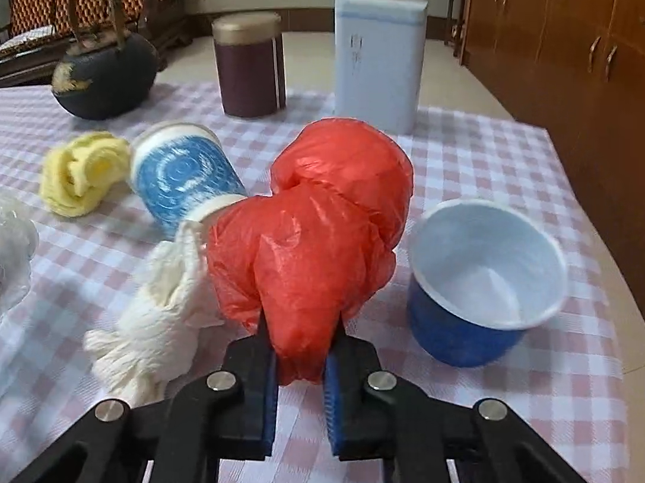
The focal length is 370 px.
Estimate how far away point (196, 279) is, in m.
0.158
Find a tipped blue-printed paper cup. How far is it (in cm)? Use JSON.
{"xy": [183, 178], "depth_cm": 19.6}
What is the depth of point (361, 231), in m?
0.101
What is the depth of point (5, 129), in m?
0.422
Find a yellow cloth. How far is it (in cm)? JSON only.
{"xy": [82, 172], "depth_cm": 21.3}
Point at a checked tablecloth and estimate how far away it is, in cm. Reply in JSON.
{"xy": [555, 405], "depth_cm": 13.5}
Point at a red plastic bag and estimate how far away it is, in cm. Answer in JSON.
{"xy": [323, 234], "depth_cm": 9.6}
